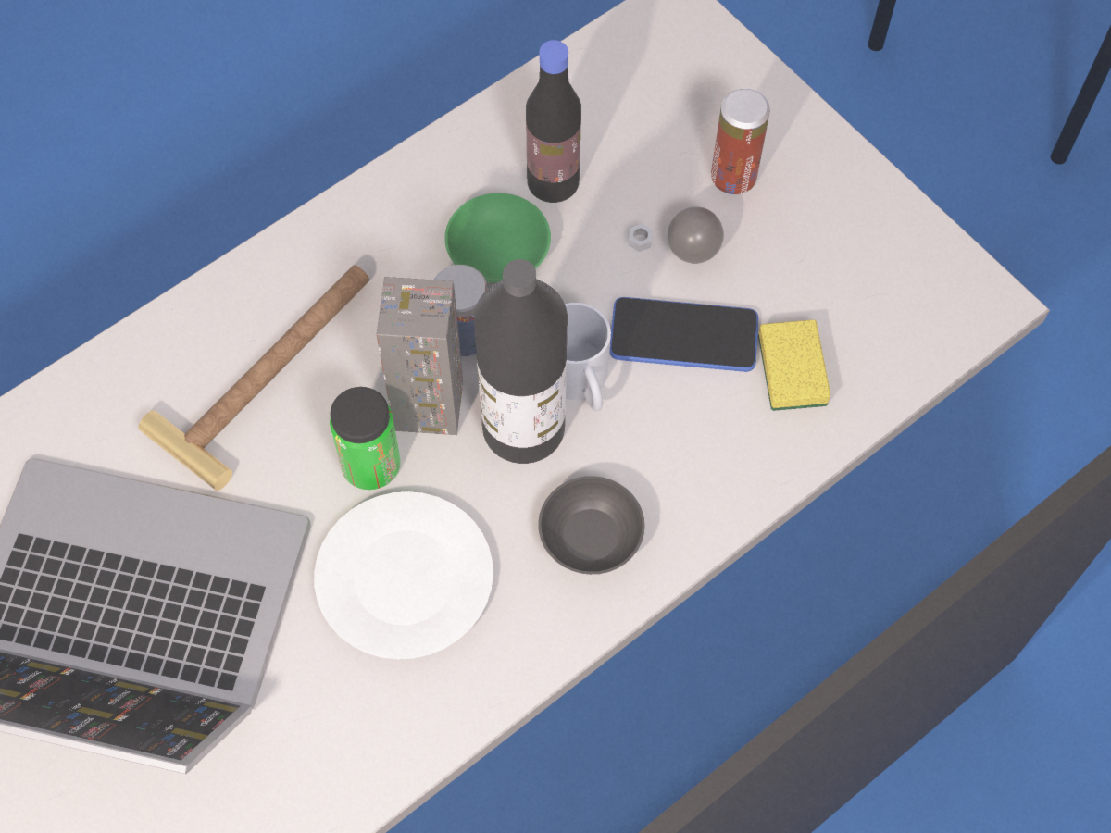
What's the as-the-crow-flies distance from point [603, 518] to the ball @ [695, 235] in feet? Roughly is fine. about 1 ft
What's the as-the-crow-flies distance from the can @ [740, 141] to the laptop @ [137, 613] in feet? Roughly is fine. about 3 ft
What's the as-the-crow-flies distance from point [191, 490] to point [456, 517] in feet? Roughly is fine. about 1 ft
